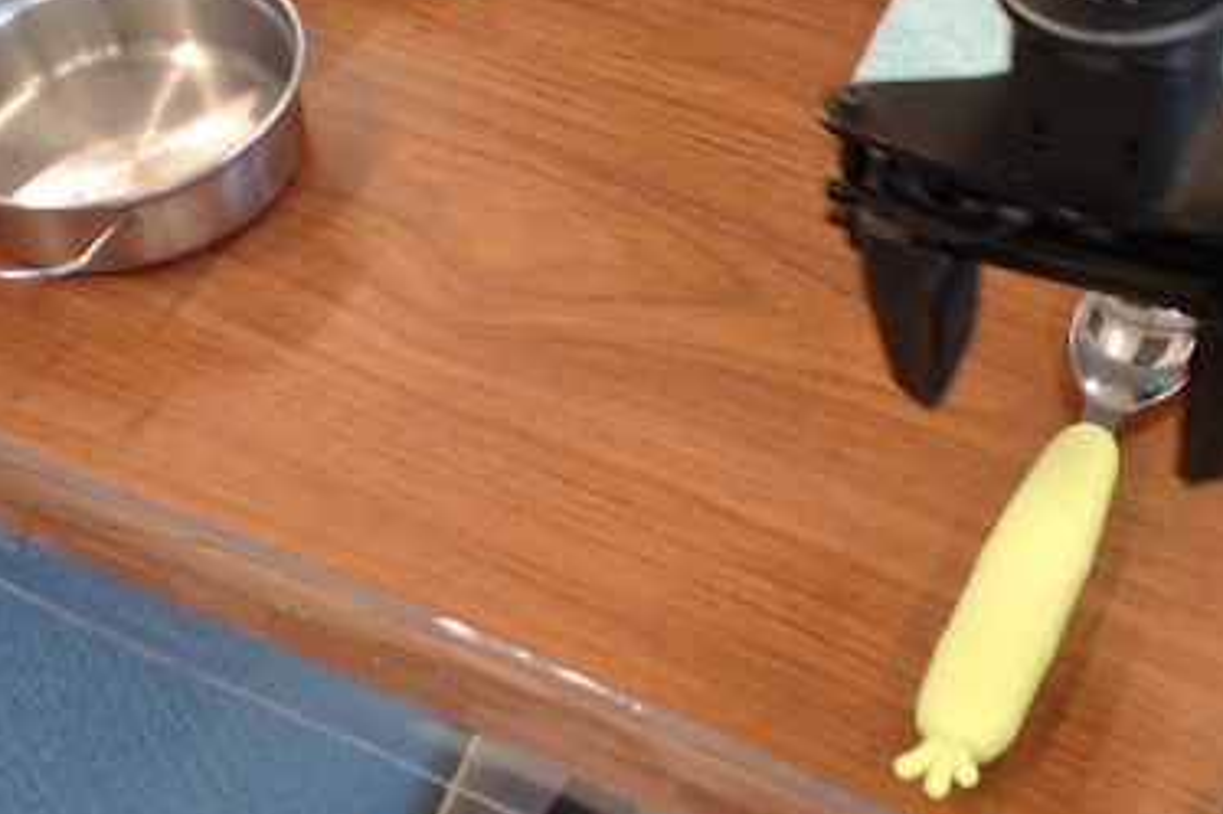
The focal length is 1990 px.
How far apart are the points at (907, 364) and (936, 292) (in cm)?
2.2
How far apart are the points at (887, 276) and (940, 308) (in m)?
0.014
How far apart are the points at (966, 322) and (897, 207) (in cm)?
4.7
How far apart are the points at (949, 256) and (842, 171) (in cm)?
2.8
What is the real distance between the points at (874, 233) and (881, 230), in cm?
0.2
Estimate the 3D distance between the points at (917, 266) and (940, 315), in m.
0.018
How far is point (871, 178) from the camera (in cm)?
37.2
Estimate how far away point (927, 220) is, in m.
0.365
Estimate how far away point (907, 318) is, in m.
0.376
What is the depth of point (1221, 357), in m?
0.348
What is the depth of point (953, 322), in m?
0.390
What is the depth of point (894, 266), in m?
0.367
